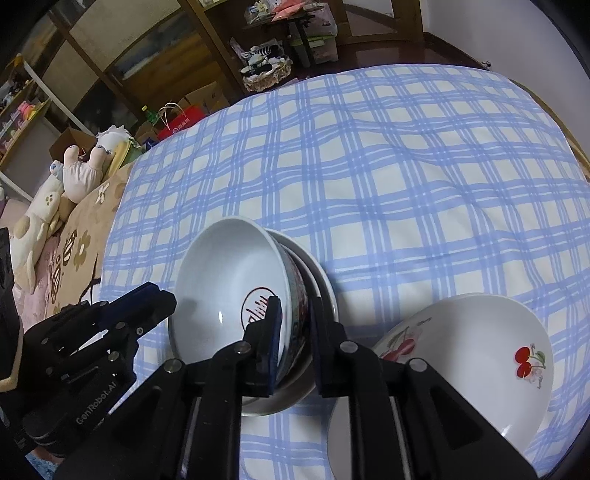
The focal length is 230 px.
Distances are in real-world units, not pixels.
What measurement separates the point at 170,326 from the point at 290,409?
0.12 metres

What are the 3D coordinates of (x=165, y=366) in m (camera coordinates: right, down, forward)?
(-0.046, 0.043, 0.063)

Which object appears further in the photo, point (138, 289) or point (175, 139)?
point (175, 139)

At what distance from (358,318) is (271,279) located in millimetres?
77

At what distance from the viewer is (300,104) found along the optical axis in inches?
11.53

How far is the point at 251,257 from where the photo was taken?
0.500 feet

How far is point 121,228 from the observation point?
1.114 feet

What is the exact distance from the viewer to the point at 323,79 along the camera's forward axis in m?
0.31

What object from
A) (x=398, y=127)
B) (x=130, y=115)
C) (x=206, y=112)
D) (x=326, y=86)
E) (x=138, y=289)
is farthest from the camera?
(x=130, y=115)

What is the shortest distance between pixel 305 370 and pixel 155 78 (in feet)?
5.30

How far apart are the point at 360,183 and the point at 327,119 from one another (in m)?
0.12

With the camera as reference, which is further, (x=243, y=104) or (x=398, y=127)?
(x=243, y=104)

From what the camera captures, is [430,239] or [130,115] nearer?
[430,239]

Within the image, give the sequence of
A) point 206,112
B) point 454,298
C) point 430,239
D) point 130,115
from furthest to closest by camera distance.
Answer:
point 130,115 > point 206,112 > point 430,239 > point 454,298

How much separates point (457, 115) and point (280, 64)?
1.10m

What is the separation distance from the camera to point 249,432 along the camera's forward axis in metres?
0.15

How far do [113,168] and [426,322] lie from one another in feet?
3.31

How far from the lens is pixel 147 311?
4.79 inches

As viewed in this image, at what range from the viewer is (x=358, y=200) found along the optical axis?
0.20 metres

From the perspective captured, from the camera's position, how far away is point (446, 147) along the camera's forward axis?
0.19 meters

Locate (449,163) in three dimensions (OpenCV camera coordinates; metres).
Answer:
(0.162, -0.085, 0.185)

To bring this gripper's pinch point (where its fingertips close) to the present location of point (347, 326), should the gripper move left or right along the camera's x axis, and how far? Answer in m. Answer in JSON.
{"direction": "right", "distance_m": 0.041}

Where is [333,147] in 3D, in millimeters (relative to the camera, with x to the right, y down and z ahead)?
(45, -110, 237)

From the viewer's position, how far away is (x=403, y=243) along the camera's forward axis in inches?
6.85

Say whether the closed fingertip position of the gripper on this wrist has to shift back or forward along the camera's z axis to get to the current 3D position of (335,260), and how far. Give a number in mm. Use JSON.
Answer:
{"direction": "forward", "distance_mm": 61}

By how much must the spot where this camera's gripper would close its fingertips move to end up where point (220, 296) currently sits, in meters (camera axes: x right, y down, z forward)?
(-0.056, 0.002, 0.032)

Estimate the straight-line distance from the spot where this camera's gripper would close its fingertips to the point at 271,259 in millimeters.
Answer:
35
